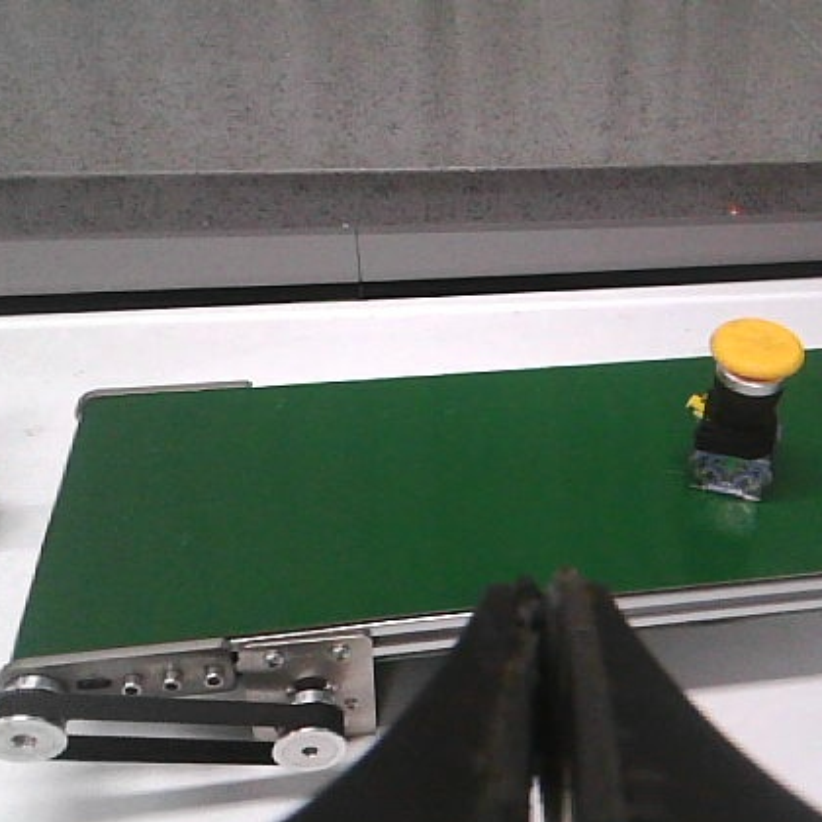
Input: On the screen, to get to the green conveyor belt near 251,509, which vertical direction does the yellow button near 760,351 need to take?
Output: down
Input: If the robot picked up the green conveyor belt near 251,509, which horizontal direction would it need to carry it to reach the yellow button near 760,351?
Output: right
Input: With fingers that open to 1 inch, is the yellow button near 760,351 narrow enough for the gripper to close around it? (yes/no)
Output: no
